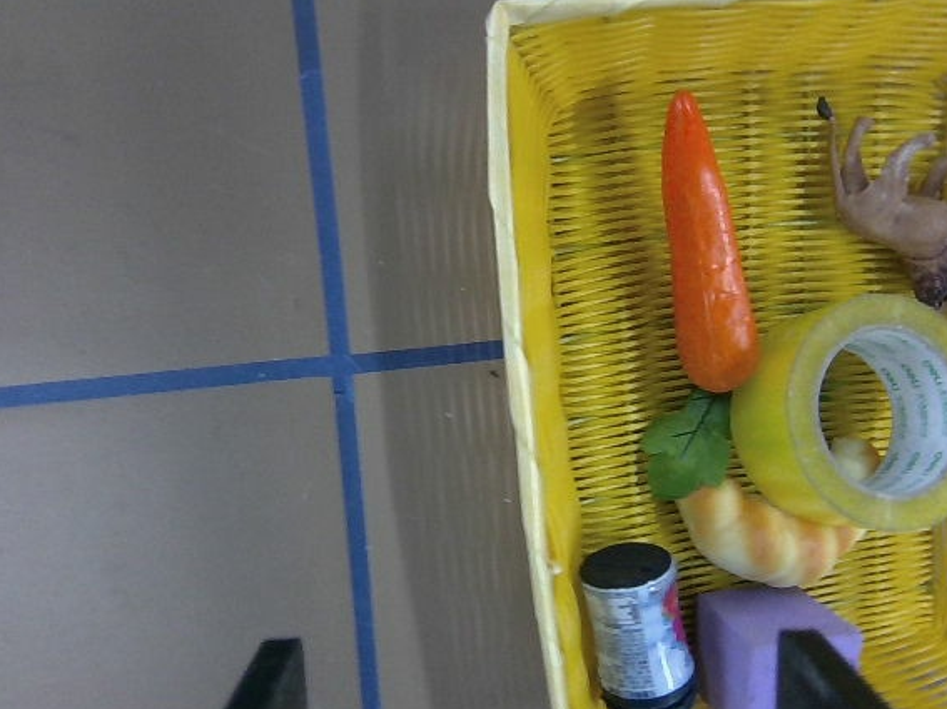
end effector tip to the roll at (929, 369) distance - 304 mm
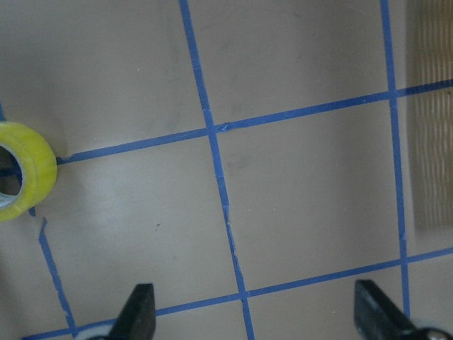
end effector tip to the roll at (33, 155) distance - 320 mm
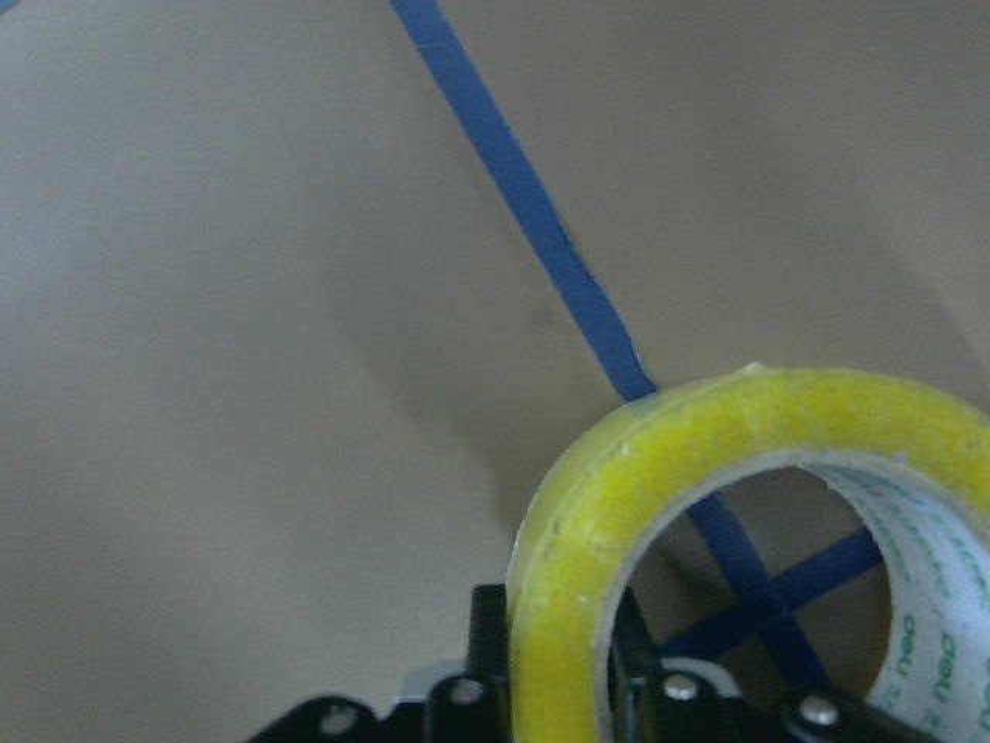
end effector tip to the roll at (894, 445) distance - 80 mm
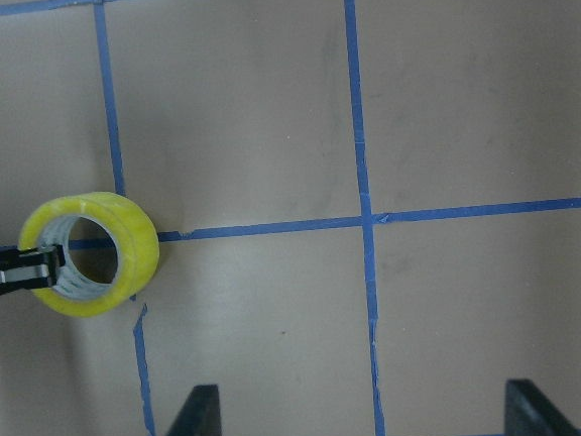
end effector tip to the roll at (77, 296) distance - 369 mm
